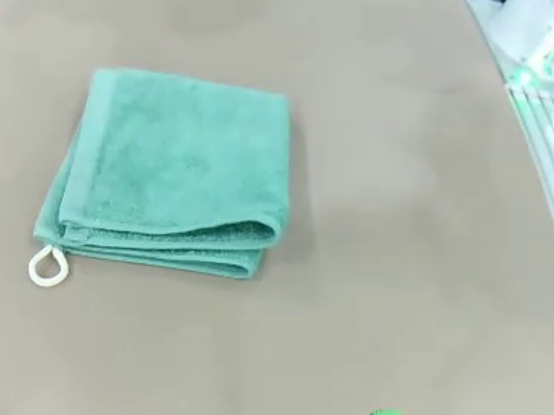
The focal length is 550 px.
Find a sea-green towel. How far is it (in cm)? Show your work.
Pixel: (172, 180)
Edge pixels: (67, 156), (288, 189)
Apparent size = sqrt((288 - 67)**2 + (189 - 156)**2) = 223 px
Actual size ~ 17.9 cm
Distance from the camera = focal length * actual size / apparent size = 550 * 17.9 / 223 = 44.1 cm
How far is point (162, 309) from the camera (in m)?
0.389
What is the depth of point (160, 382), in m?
0.364
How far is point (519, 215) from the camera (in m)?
0.449
